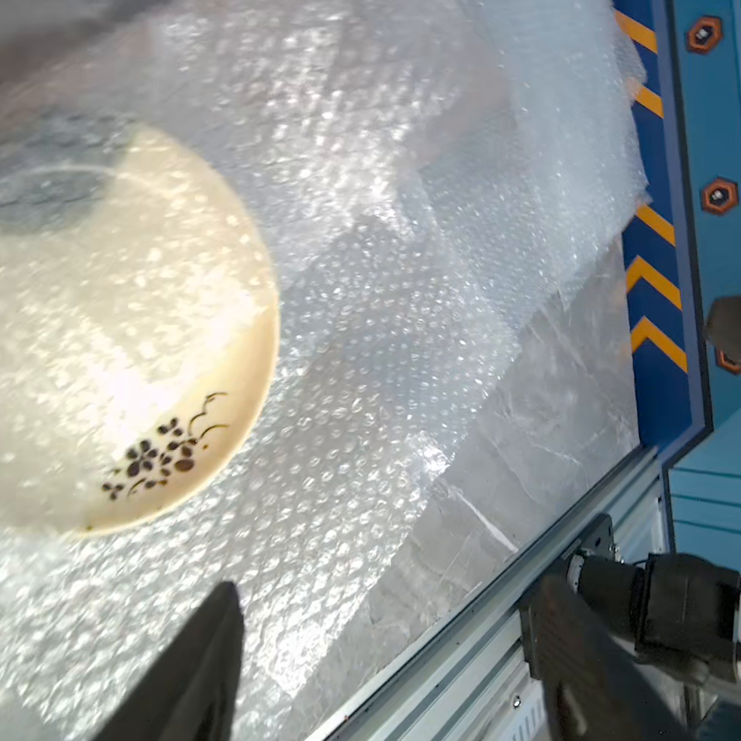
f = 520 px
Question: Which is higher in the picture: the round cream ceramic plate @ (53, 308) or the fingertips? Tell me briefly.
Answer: In the picture, the round cream ceramic plate @ (53, 308) appears higher than the fingertips.

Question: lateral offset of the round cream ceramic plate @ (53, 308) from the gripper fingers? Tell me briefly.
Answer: My estimate is 5.2 inches to the left.

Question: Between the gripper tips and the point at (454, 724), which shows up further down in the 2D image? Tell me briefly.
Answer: The point at (454, 724) is further down in the 2D image.

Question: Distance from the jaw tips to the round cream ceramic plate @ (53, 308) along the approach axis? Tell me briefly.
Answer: Approx. 4.6 inches.

